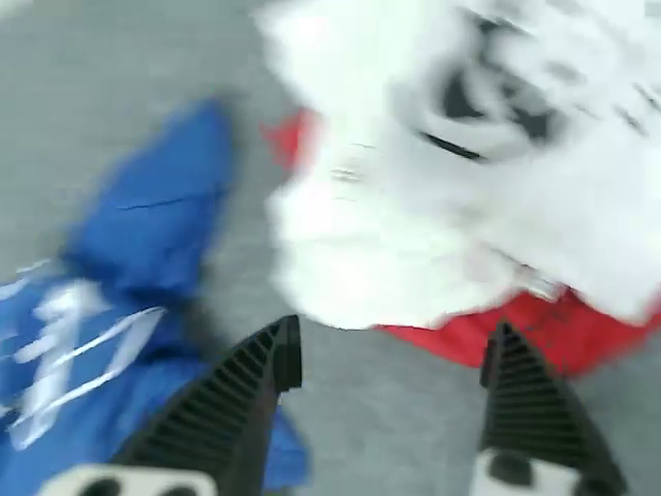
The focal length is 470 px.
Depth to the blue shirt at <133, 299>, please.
28.3 cm from the camera.
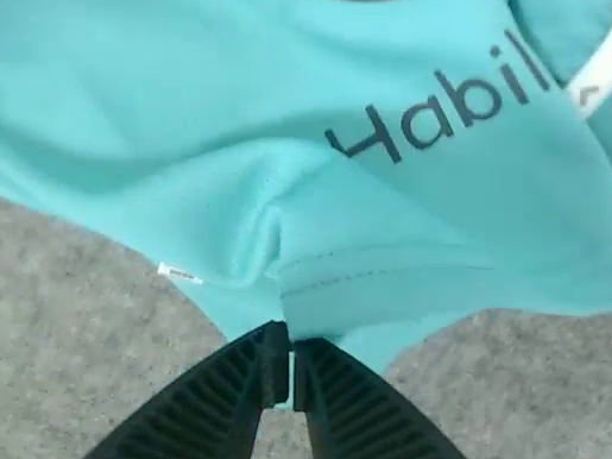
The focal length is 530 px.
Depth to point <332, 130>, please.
14.8 cm from the camera.
